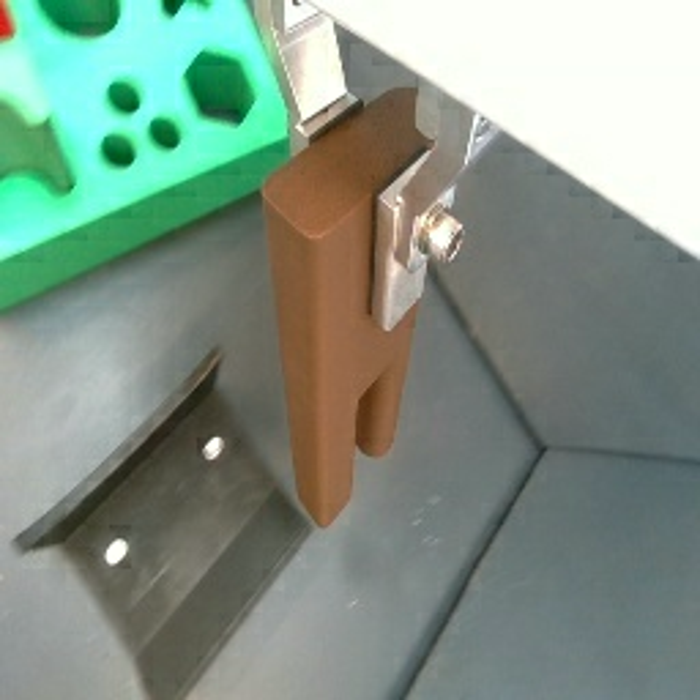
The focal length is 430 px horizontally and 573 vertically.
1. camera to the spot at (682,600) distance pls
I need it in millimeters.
304 millimeters
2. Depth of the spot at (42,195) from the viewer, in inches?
10 inches
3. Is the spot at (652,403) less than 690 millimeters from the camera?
Yes
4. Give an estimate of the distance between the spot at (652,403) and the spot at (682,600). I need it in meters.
0.12 meters
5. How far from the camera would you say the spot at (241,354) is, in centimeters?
33 centimeters
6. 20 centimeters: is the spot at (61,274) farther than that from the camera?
Yes
